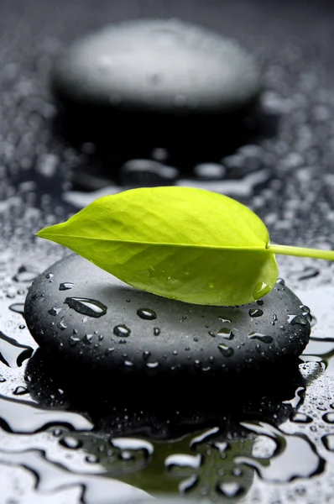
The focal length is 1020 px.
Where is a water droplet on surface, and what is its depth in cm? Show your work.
Position in the image: (284, 456)
Opposite edges: (241, 423), (323, 468)
Size in the image = sqrt((323 - 241)**2 + (468 - 423)**2) = 94 px
True size ~ 2.5 cm
Depth = focal length * true size / size in the image = 1020 * 2.5 / 94 = 27.1 cm
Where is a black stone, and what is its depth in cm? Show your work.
Position in the image: (160, 330)
Opposite edges: (24, 312), (306, 343)
Size in the image = sqrt((306 - 24)**2 + (343 - 312)**2) = 284 px
True size ~ 7.8 cm
Depth = focal length * true size / size in the image = 1020 * 7.8 / 284 = 28.0 cm
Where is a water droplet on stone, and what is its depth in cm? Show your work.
Position in the image: (86, 307)
Opposite edges: (65, 300), (106, 312)
Size in the image = sqrt((106 - 65)**2 + (312 - 300)**2) = 43 px
True size ~ 1.2 cm
Depth = focal length * true size / size in the image = 1020 * 1.2 / 43 = 28.5 cm
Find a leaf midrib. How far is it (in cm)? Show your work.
Position in the image: (167, 244)
Opposite edges: (41, 237), (268, 250)
Size in the image = sqrt((268 - 41)**2 + (250 - 237)**2) = 227 px
True size ~ 6.1 cm
Depth = focal length * true size / size in the image = 1020 * 6.1 / 227 = 27.4 cm
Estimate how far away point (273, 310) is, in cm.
28.8
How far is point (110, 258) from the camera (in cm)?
27.5
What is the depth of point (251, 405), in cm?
28.0
